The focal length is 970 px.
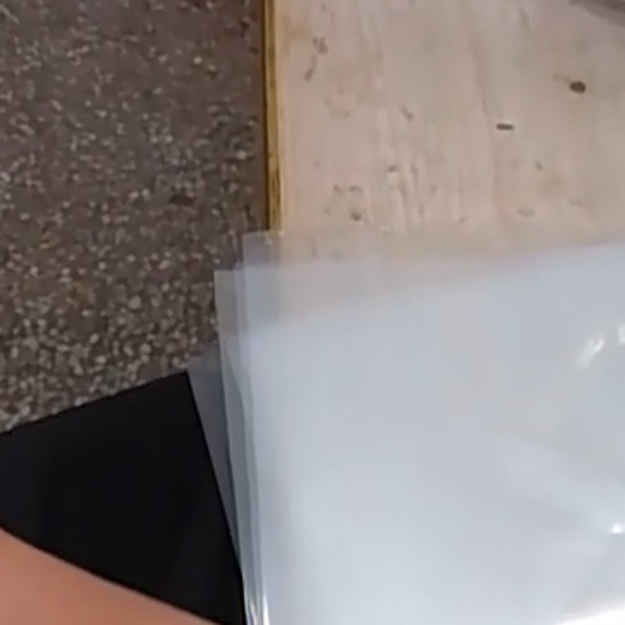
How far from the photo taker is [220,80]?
1418 mm

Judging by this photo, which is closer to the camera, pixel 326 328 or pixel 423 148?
pixel 326 328

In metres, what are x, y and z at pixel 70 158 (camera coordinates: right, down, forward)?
(-0.340, -0.217, 1.335)

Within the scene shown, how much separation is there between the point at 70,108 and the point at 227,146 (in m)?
0.236

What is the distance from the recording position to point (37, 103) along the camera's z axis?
53.88 inches

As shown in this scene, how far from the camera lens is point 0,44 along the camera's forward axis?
4.624 ft

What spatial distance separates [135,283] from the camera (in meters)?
1.251

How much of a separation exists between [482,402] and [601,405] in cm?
4.5

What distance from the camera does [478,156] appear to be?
1.469 ft

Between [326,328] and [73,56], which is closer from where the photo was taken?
[326,328]

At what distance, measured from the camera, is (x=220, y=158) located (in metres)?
1.358

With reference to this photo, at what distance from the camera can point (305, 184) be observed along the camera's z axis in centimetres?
42.9

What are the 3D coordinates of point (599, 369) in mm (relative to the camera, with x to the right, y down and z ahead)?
(110, 21, 386)

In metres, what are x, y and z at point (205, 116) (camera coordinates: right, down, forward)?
(-0.156, -0.284, 1.390)

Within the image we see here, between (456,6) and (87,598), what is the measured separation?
34.6 centimetres

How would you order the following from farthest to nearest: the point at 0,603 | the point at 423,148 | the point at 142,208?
the point at 142,208 > the point at 423,148 > the point at 0,603

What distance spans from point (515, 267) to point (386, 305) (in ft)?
0.186

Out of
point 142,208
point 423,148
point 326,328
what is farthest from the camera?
point 142,208

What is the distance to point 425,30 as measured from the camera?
48.3 centimetres

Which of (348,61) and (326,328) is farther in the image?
(348,61)

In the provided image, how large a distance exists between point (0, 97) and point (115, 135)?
17.8 centimetres

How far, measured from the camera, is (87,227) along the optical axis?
4.194 feet

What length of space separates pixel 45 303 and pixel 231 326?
2.941 feet
